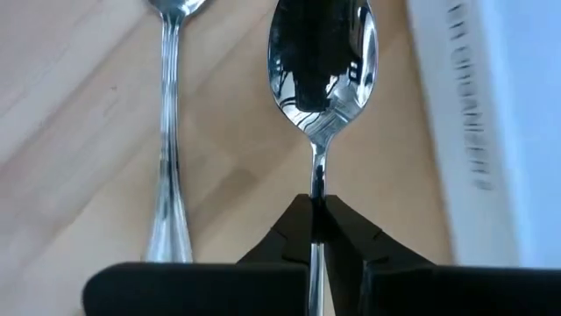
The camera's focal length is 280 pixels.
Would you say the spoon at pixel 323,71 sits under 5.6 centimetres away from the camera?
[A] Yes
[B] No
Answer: B
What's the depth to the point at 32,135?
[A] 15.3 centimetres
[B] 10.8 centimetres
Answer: B
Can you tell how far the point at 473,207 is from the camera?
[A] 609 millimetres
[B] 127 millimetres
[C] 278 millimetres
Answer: B
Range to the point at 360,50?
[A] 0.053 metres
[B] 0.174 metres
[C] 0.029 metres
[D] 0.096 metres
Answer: D
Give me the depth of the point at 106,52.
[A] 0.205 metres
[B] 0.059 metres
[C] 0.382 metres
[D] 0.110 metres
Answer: D
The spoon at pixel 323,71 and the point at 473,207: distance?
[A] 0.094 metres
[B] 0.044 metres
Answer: A
